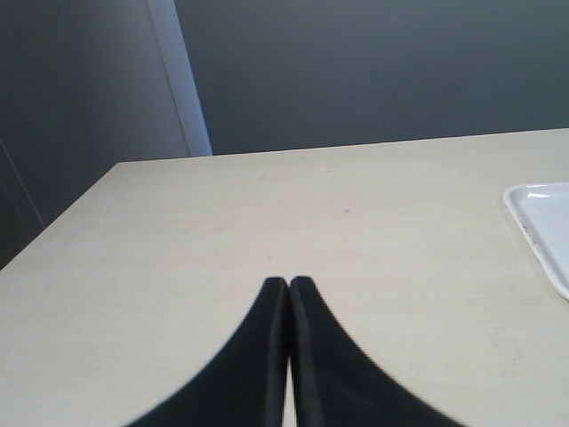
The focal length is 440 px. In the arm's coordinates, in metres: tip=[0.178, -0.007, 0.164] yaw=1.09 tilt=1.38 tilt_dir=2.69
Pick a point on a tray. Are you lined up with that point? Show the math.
Tray: at (542, 227)
Going straight down, the gripper lands: below the picture
Offset right in the picture: about 0.242 m
Offset up in the picture: about 0.283 m
Picture right, in the arm's axes = (cos(yaw), sin(yaw)) = (cos(1.09), sin(1.09)) = (0.462, 0.887)
Picture up, in the arm's axes = (-sin(yaw), cos(yaw)) = (-0.887, 0.462)
Move = offset right * picture right + offset up * picture up = 0.242 * (0.462, 0.887) + 0.283 * (-0.887, 0.462) = (-0.139, 0.345) m
Goal = tip + move = (0.178, -0.007) + (-0.139, 0.345) = (0.039, 0.338) m
Length of the move = sqrt((-0.139)^2 + 0.345^2) = 0.372 m
Lined up (within 0.02 m)? 0.372 >= 0.02, so no
